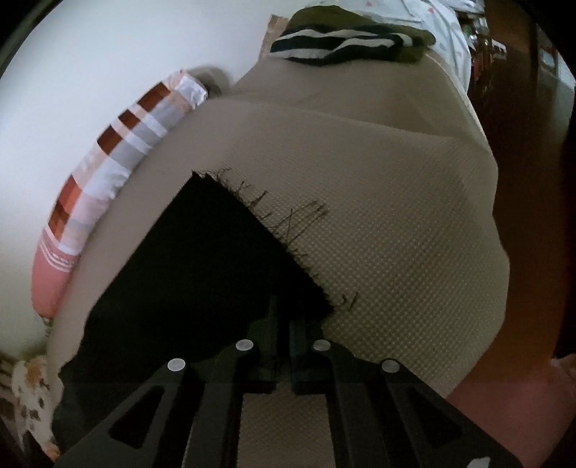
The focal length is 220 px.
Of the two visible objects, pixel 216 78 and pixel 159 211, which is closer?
pixel 159 211

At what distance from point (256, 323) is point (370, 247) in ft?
0.199

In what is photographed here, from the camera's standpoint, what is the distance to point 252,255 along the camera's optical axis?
122mm

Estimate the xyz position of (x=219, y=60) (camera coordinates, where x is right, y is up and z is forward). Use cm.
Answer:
(-18.9, 51.0, 43.7)

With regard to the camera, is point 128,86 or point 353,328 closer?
point 353,328

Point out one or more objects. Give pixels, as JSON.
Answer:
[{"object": "wall", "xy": [90, 72]}]

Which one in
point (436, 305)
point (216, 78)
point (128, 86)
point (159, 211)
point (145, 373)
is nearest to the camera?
point (436, 305)

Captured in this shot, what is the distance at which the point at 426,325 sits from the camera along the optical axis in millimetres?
71

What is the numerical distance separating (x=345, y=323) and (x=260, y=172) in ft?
0.392

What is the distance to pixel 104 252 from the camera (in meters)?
0.276

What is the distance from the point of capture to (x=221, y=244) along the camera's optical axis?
5.40 inches

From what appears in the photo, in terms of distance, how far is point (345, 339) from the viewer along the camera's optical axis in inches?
3.30

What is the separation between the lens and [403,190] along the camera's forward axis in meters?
0.102

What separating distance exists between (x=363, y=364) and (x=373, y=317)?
0.025 metres

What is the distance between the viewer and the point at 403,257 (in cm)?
8.8

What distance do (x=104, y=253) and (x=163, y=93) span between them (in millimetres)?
369

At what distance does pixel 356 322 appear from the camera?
0.279 feet

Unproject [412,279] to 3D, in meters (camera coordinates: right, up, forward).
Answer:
(0.053, -0.015, 0.082)
